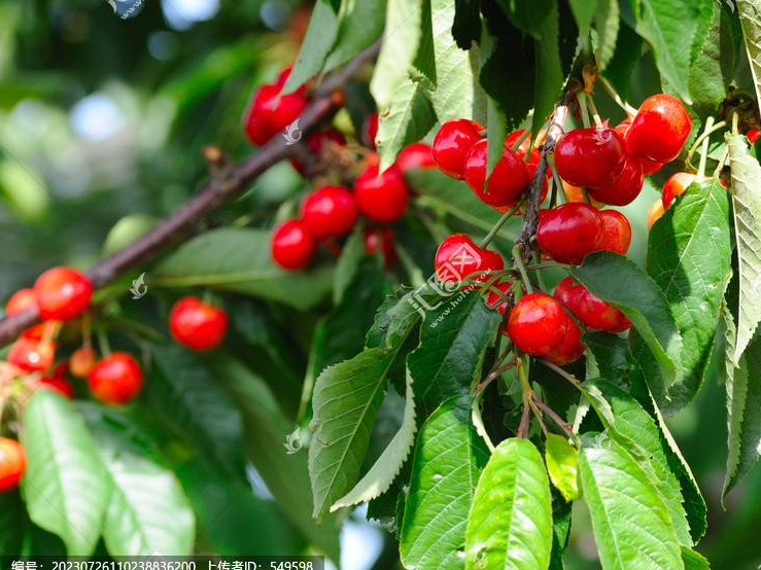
range to the ripe red cherry at pixel 590,157 - 29.4 cm.
the green leaf at pixel 691,280 range from camera - 29.8 cm.
measured depth of the point at 552,386 - 31.5 cm.
distance the ripe red cherry at pixel 590,157 to the green leaf at pixel 691,280 - 4.8 cm.
range to the point at 426,369 - 29.6 cm.
measured depth of the point at 455,290 - 30.6 cm.
